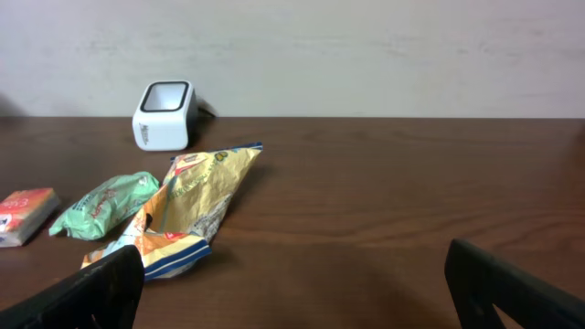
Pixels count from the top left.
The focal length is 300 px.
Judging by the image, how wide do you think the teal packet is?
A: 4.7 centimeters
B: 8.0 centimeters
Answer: A
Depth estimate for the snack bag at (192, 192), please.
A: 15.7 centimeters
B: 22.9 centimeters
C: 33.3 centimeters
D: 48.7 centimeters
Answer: C
